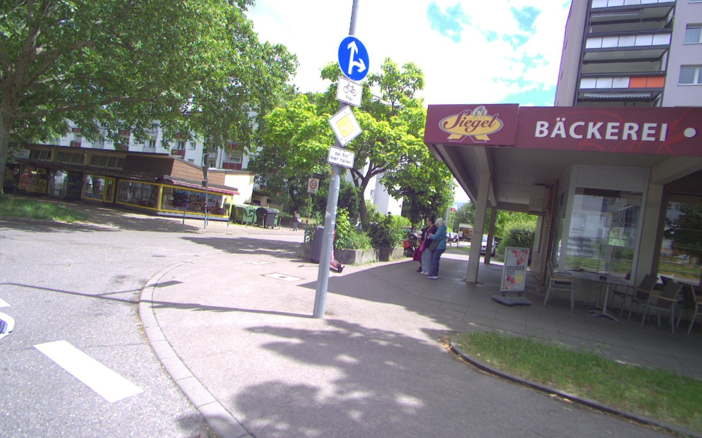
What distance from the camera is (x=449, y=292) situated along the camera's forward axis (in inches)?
322

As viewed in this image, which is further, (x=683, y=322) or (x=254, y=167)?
(x=254, y=167)

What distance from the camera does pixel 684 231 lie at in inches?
488

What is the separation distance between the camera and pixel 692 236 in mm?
12232

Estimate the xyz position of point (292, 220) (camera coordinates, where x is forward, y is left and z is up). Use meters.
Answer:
(35.65, 5.92, 0.83)

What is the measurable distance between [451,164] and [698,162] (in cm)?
446

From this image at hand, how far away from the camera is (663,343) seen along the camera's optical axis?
606cm

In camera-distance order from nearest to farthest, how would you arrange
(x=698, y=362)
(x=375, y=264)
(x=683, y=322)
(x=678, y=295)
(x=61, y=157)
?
1. (x=698, y=362)
2. (x=678, y=295)
3. (x=683, y=322)
4. (x=375, y=264)
5. (x=61, y=157)

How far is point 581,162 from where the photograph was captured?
8528 millimetres

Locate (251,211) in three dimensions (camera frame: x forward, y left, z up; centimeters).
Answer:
(2700, 758, 126)

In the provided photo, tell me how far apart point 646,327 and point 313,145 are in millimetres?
9724

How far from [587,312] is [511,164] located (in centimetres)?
410

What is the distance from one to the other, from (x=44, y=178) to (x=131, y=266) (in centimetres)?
3703

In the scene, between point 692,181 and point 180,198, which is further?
point 180,198

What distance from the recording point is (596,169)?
8568 mm

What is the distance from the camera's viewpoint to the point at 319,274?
8941 mm

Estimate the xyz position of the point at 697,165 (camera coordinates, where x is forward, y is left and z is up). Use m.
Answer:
(6.28, -6.01, 1.06)

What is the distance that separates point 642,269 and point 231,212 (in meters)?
24.9

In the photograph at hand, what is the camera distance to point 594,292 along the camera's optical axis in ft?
27.9

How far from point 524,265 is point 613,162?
3196mm

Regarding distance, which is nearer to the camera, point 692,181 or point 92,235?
point 692,181

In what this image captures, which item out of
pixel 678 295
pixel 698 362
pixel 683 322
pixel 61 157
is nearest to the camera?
pixel 698 362

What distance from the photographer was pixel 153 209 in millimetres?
23007
